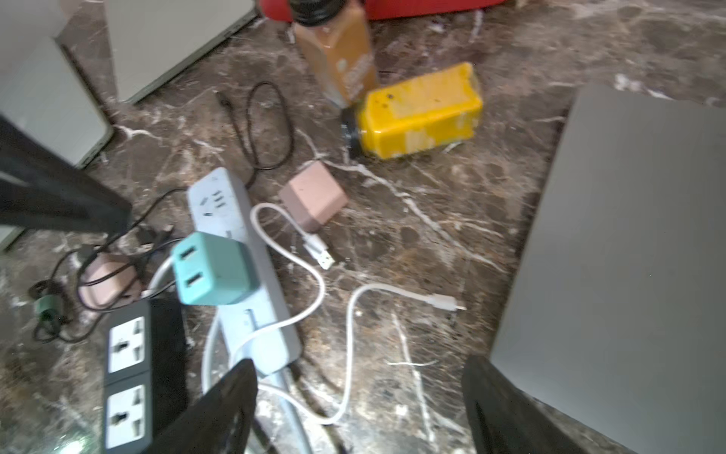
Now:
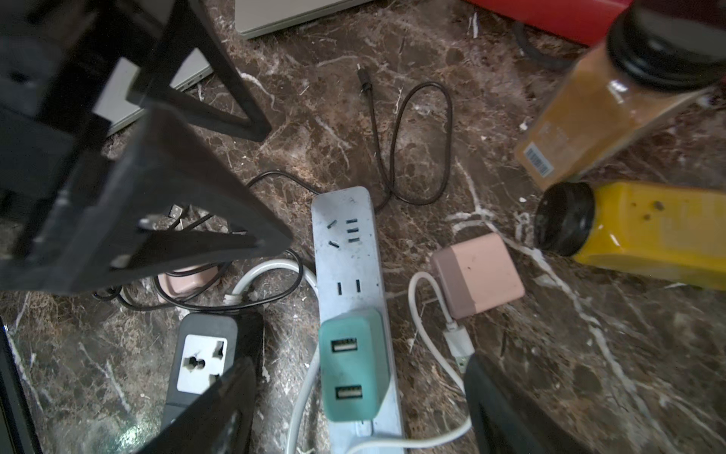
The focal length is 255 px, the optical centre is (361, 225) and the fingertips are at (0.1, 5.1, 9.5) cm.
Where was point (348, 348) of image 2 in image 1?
[191, 253]
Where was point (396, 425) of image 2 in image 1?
[271, 315]
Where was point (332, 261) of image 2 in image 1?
[208, 226]
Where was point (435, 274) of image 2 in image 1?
[280, 204]
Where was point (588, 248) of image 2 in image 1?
[366, 142]
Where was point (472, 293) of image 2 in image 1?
[306, 204]
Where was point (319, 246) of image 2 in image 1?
[198, 220]
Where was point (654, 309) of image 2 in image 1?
[439, 170]
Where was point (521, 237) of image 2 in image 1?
[348, 161]
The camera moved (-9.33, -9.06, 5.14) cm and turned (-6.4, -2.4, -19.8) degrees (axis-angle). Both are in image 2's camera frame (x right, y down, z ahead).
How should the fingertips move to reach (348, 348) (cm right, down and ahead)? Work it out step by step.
In image 1: (191, 253)
Lens distortion: small
Corrected for the turn = (191, 253) rotated by (6.4, 2.4, 19.8) degrees = (210, 168)
Disparity in y = 168 − 348 = -180 px
Pixels from centre = 168 − 225 = -57 px
Depth = (focal length × move down − pixels from centre × move ahead) ÷ disparity = (255 × (-9.06) − (-57) × 5.14) ÷ (-180) = (-2310.3 − (-292.98)) ÷ (-180) = -2017.32 ÷ (-180) = 11.2 cm
Right of the camera ≈ -0.6 cm
Down from the camera ≈ 5.1 cm
From the fingertips = (right, down, depth) − fingertips = (-0.6, 5.1, 11.2) − (0.1, 5.1, 9.5) = (-0.7, 0.0, 1.7) cm
Between the fingers? maybe
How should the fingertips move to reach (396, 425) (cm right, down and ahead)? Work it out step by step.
In image 1: (271, 315)
Lens distortion: small
Corrected for the turn = (271, 315) rotated by (6.4, 2.4, 19.8) degrees = (265, 251)
Disparity in y = 251 − 425 = -174 px
Pixels from centre = 251 − 225 = 26 px
Depth = (focal length × move down − pixels from centre × move ahead) ÷ disparity = (255 × (-9.06) − 26 × 5.14) ÷ (-174) = (-2310.3 − 133.64) ÷ (-174) = -2443.94 ÷ (-174) = 14.0 cm
Right of the camera ≈ 1.9 cm
Down from the camera ≈ 10.3 cm
From the fingertips = (right, down, depth) − fingertips = (1.9, 10.3, 14.0) − (0.1, 5.1, 9.5) = (1.8, 5.2, 4.5) cm
Between the fingers? no
